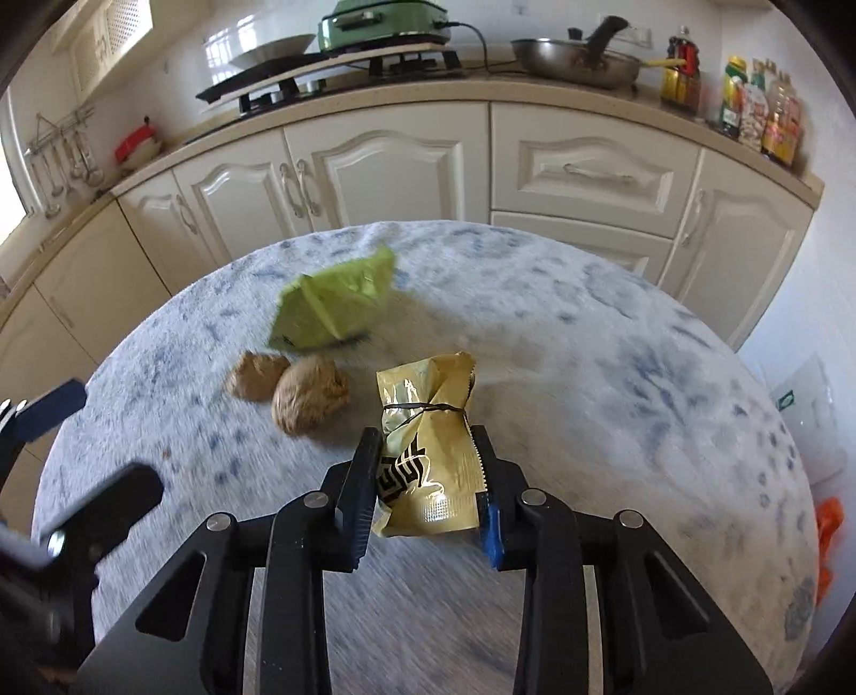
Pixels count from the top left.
### How much is the width of the gold wrapper?
Around 2.9 cm across.

### Is the gold wrapper or is the crumpled green packet the farther one from the camera?
Probably the crumpled green packet.

### Depth reading at the blue-and-white mottled bench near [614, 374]?
I'd say 14.0 cm.

